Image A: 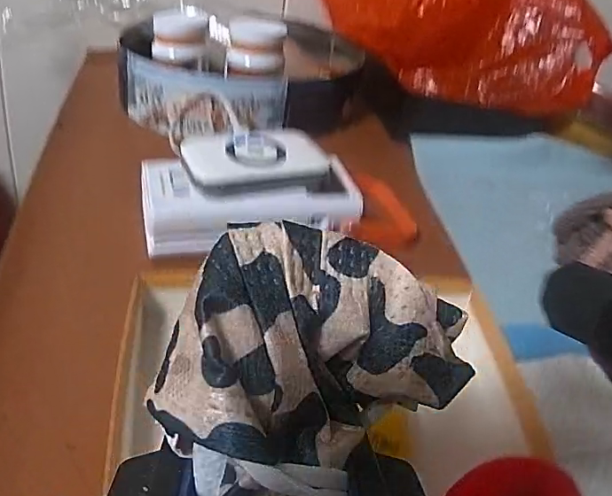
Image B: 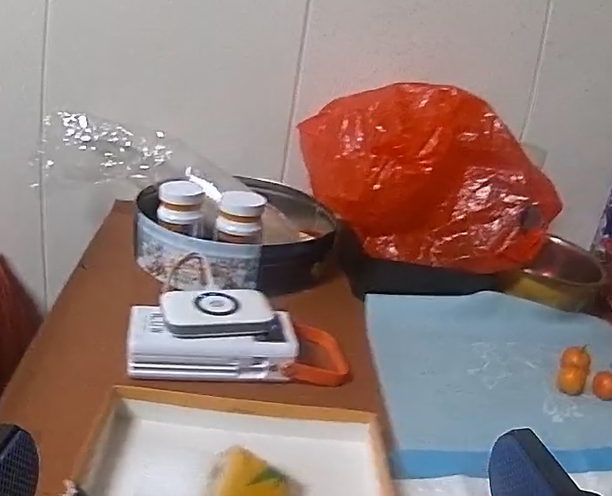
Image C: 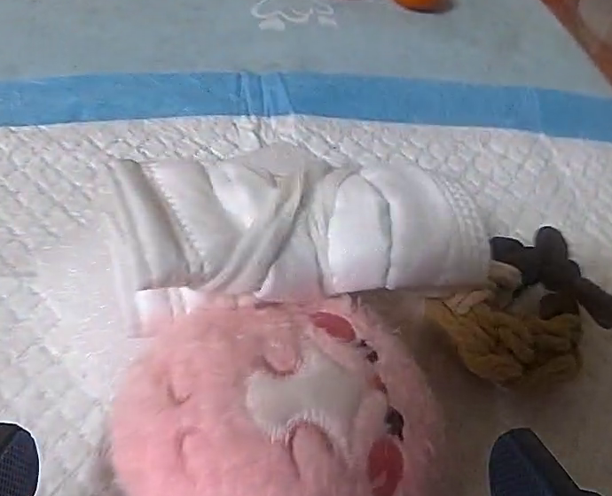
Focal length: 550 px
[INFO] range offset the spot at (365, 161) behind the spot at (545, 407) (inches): 2
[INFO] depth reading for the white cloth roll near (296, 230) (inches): 5
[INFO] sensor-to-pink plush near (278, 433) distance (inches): 4
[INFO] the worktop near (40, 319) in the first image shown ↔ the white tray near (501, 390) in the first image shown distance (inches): 11
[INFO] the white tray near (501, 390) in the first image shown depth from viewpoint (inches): 12
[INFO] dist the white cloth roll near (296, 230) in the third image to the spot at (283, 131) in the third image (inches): 4
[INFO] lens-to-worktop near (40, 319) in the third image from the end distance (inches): 12
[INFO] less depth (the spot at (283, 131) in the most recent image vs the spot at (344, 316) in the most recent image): spot at (344, 316) in the most recent image
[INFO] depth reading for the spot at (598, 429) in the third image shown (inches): 6
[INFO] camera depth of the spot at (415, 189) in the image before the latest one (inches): 25
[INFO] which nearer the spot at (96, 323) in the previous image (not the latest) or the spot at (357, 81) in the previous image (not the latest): spot at (96, 323) in the previous image (not the latest)
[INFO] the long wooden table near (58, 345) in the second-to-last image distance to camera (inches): 19
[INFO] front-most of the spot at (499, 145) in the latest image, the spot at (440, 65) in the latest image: spot at (499, 145) in the latest image
